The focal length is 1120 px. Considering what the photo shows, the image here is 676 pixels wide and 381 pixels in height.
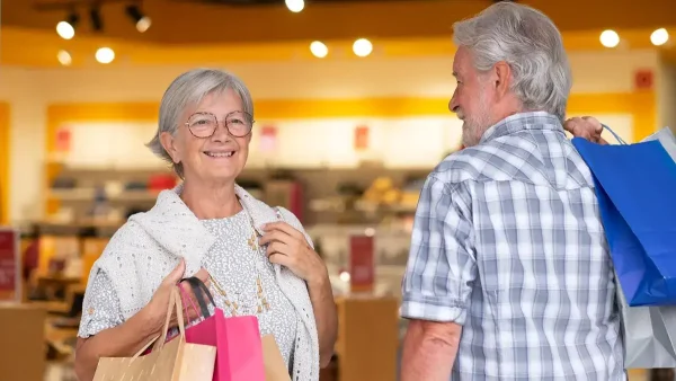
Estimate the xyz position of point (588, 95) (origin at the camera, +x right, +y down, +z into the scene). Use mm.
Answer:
(2649, -1006, 11805)

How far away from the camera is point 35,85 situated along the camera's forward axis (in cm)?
1430

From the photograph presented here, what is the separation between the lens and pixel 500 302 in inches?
90.5

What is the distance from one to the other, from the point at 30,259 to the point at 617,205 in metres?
11.5

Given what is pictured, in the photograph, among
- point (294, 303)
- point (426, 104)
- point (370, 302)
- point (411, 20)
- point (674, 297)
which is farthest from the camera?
point (426, 104)

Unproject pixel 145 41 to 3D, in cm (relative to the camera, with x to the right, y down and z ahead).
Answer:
(-190, -148, 1105)

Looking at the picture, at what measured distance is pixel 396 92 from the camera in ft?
41.7

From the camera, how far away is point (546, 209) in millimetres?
2320

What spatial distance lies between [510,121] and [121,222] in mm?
11572

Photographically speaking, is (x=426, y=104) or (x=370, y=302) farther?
(x=426, y=104)

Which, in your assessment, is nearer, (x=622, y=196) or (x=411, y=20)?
(x=622, y=196)

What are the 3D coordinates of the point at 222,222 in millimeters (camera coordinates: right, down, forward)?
(-284, 79, 2748)

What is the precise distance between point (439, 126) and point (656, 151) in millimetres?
10042

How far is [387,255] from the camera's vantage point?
1055 centimetres

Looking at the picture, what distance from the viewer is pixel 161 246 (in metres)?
2.64

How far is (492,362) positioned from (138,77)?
11954 millimetres

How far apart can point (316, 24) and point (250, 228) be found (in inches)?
323

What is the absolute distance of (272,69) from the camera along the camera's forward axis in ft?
43.3

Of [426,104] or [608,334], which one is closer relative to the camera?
[608,334]

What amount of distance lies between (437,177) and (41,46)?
9.63 metres

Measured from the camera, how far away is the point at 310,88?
1305cm

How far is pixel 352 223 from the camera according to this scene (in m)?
12.9

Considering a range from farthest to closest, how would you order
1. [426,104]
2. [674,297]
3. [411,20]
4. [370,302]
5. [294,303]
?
[426,104] > [411,20] > [370,302] > [294,303] > [674,297]
